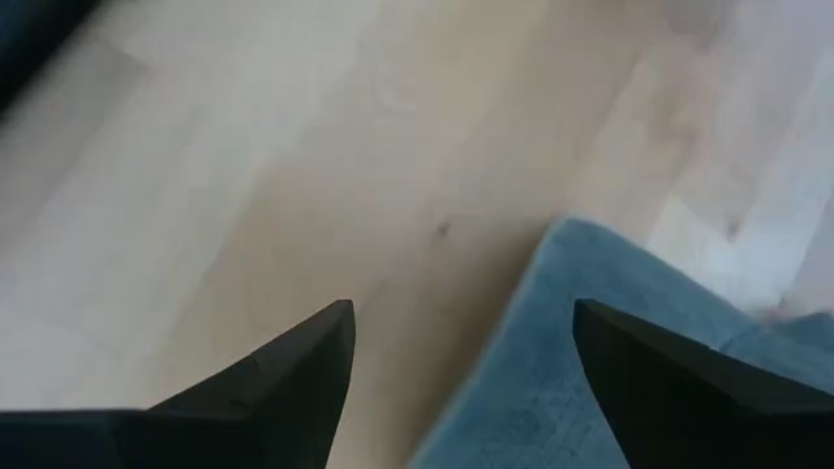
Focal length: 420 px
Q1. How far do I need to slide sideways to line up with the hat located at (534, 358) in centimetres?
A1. Right 3.4 cm

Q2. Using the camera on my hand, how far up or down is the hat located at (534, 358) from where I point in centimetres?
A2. Down 4.5 cm

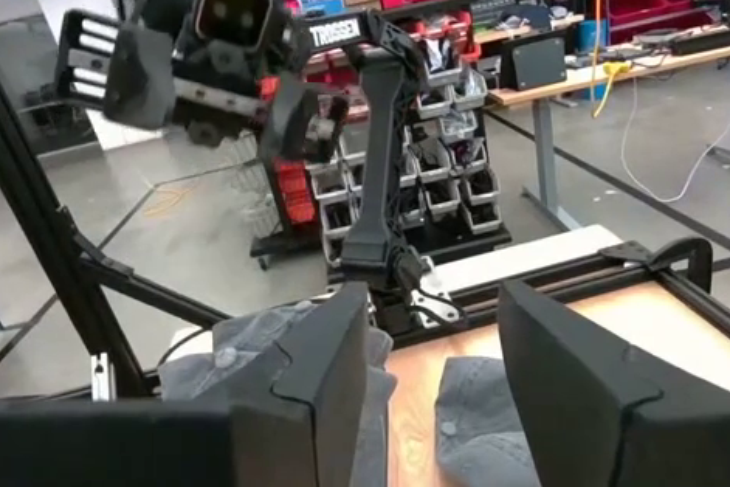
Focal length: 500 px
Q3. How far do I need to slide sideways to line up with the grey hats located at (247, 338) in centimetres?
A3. Left 13.4 cm

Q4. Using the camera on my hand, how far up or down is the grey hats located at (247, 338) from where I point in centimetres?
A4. Down 20.9 cm

